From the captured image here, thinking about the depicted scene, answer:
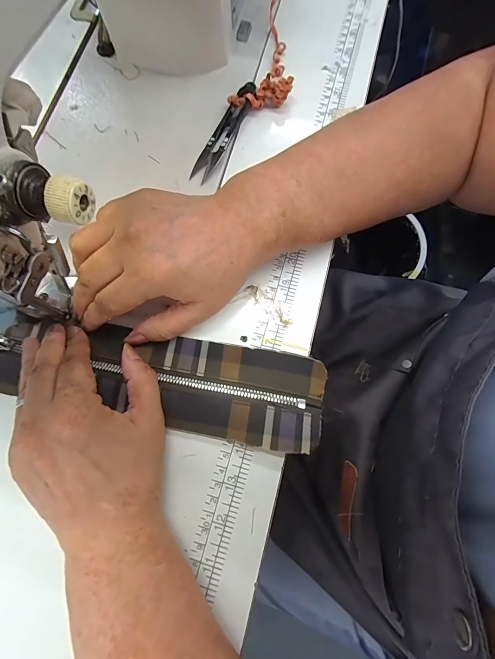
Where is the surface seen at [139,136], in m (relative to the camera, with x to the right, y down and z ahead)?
(-0.099, -0.178, 0.299)

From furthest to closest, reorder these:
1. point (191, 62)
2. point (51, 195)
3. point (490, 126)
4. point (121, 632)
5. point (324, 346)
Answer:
point (324, 346) → point (191, 62) → point (490, 126) → point (121, 632) → point (51, 195)

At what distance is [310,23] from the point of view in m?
0.34

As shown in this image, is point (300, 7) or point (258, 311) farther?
point (300, 7)

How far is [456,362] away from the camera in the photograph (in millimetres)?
211

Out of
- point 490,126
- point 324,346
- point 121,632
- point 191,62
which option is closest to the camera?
point 121,632

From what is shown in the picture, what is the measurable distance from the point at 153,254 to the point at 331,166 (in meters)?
0.14

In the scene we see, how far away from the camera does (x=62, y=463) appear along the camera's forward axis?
0.586ft

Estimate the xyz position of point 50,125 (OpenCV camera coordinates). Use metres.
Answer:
(-0.183, -0.190, 0.302)

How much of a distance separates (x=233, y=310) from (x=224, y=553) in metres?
0.17

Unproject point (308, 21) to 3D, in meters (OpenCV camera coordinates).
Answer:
(0.064, -0.327, 0.343)

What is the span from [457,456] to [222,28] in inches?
15.03

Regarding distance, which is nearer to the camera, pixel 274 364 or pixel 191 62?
pixel 274 364

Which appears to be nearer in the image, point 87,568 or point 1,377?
point 87,568

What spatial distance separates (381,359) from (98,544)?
337mm

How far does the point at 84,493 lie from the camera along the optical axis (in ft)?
0.60

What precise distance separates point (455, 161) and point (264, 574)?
0.45 metres

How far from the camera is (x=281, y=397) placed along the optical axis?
9.38 inches

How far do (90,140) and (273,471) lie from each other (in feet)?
1.07

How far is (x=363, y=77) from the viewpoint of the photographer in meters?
0.32

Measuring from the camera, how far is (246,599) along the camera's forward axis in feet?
0.68

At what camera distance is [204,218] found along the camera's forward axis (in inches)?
8.52

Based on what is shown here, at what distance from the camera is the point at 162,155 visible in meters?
0.29
